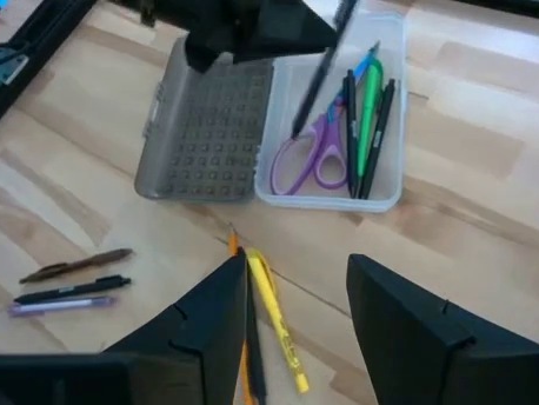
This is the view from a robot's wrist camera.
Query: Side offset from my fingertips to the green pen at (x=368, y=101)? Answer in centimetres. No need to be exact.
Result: It's 9 centimeters right.
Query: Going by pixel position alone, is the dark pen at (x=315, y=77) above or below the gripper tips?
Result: In the picture, the dark pen at (x=315, y=77) is above the gripper tips.
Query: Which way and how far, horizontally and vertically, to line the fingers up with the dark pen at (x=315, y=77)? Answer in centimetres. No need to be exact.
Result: The offset is 4 centimeters right and 5 centimeters up.
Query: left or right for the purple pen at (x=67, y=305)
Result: The answer is left.
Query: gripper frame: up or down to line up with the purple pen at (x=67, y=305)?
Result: In the end effector's frame, the vertical direction toward the purple pen at (x=67, y=305) is down.
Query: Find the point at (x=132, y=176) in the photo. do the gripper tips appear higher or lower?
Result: The gripper tips are lower in the photo.
